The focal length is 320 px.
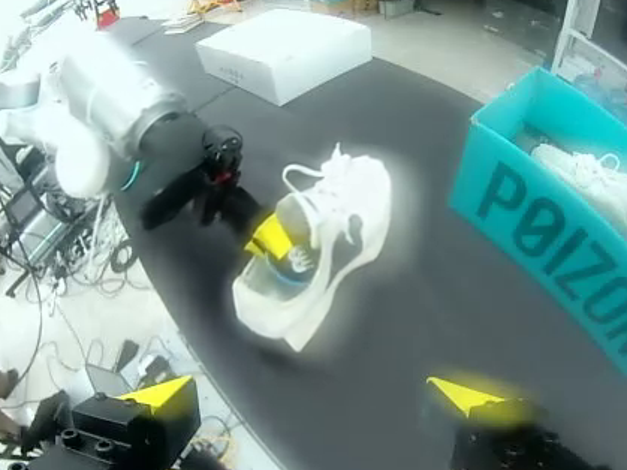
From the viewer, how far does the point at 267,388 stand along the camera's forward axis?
13.30 inches

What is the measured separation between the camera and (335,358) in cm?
34.7

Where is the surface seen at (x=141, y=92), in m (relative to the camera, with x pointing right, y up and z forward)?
(-0.174, 0.151, 0.266)

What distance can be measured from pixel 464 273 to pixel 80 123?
531mm

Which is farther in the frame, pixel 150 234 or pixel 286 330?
pixel 150 234

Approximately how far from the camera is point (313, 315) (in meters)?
0.346

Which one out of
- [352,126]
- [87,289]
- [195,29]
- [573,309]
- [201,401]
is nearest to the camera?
[573,309]

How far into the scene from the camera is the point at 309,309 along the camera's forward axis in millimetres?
331

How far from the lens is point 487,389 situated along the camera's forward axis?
0.295m

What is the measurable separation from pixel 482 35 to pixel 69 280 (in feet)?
13.485

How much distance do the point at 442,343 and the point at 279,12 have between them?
0.943 metres

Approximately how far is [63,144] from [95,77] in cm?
10.5

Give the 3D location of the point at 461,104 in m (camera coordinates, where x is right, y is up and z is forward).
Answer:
(0.308, 0.283, 0.575)

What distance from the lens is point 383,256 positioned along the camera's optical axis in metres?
0.410

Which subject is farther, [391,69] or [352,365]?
[391,69]

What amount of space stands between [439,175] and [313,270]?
11.14 inches

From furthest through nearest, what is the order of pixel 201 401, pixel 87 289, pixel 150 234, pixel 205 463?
pixel 87 289 > pixel 201 401 > pixel 205 463 > pixel 150 234

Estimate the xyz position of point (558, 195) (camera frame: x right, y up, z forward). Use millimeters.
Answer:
(259, 50, 260)

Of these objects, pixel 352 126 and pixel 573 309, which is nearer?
pixel 573 309

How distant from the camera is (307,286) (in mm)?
328

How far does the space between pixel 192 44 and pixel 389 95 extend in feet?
2.882

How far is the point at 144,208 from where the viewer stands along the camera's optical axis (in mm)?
252

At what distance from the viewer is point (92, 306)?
1.325 m
